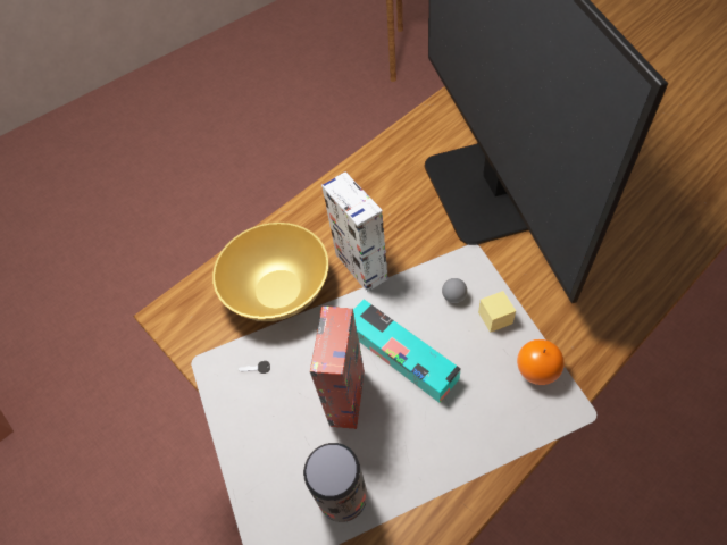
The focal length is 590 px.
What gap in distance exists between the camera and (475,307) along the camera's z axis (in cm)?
92.2

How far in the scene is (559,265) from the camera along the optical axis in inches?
32.52

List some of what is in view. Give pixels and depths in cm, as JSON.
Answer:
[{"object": "monitor", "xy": [540, 124], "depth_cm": 76.5}, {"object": "can", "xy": [335, 481], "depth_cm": 66.8}, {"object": "box", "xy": [357, 231], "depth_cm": 82.7}, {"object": "ball", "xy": [454, 290], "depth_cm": 89.9}]

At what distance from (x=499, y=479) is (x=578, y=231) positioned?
0.340m

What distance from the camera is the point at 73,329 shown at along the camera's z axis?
6.666 ft

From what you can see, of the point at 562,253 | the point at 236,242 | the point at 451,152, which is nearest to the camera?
the point at 562,253

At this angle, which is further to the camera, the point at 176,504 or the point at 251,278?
the point at 176,504

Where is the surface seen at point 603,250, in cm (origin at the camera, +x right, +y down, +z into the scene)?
(39.4, -3.6, 96.4)

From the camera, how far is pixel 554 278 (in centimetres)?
94.1

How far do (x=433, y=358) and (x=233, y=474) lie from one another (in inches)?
12.57

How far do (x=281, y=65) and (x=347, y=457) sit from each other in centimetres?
244.8

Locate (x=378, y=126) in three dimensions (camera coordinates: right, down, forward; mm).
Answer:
(65, -619, 2491)

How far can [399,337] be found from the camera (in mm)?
860

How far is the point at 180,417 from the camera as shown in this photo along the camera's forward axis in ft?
5.964

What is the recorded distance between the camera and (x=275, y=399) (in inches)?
33.92

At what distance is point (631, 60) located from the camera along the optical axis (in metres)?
0.549

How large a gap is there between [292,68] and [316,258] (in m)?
2.049

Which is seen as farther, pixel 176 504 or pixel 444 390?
pixel 176 504
